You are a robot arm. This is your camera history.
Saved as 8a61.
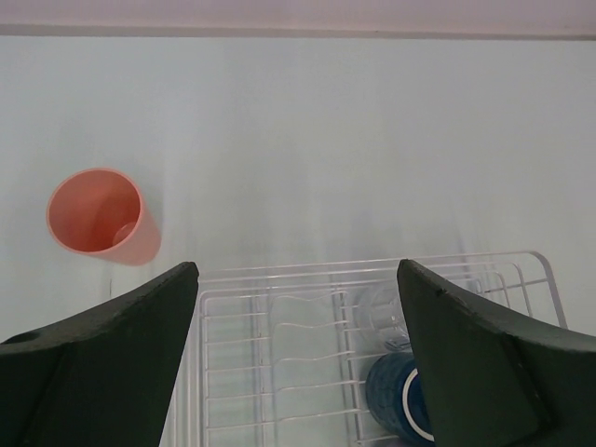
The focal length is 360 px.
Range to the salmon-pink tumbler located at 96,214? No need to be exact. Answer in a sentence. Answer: Seen from the camera, the salmon-pink tumbler located at 96,214 lies at a depth of 40 cm.
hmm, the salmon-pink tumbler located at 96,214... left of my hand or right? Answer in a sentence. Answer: The salmon-pink tumbler located at 96,214 is positioned to the gripper's left.
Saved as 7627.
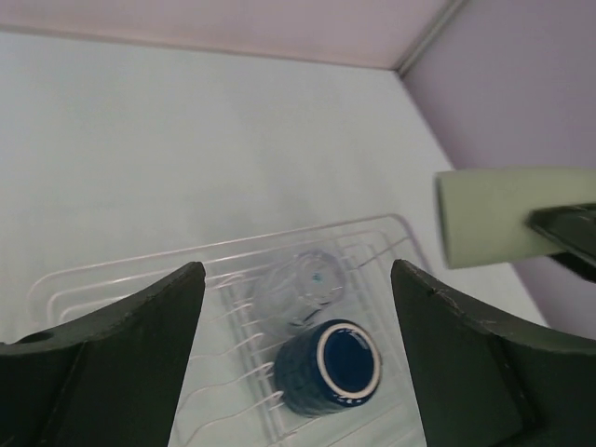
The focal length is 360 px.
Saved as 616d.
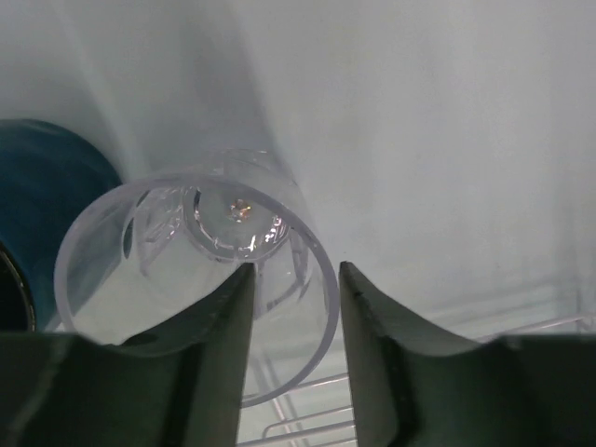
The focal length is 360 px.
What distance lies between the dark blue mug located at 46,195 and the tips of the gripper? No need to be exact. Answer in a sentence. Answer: The gap from the gripper tips to the dark blue mug located at 46,195 is around 9 cm.
